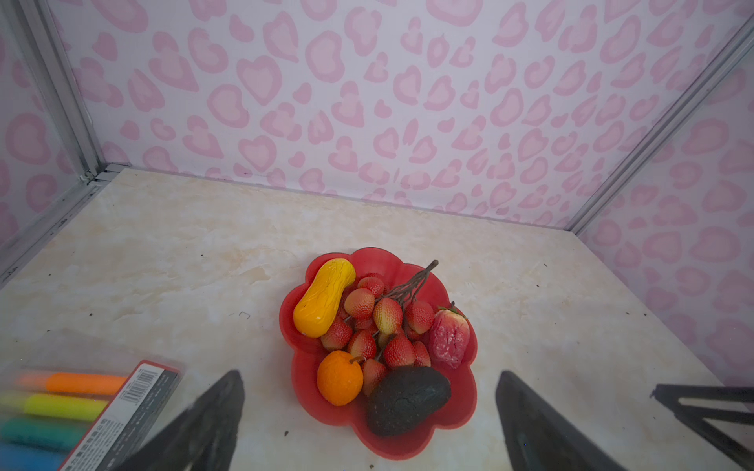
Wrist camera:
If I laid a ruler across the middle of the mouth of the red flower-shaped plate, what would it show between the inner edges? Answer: 235mm
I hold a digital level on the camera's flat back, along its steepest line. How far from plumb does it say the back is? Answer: 38°
